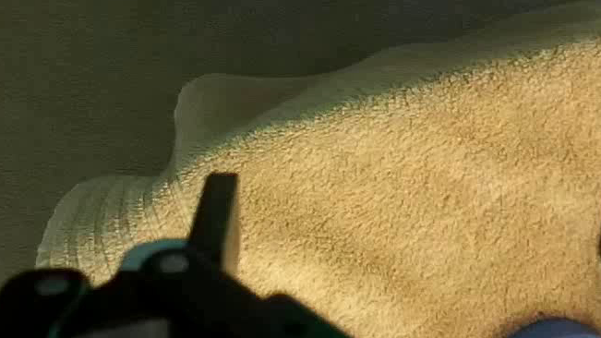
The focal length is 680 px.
Now find how far pixel (508,26) is from pixel (38,68). Use mm.
Answer: 861 mm
I'd like the distance from the camera to pixel (382,134). Use mm.
Answer: 434 mm
What depth would a depth sensor at the camera report for pixel (26,144) (mm)?
Answer: 1147 mm
Please report the distance between the lens and pixel (38,68). Use mm.
Answer: 1125 mm
Let me know the depth of pixel (548,62). Use mm.
Answer: 449 mm
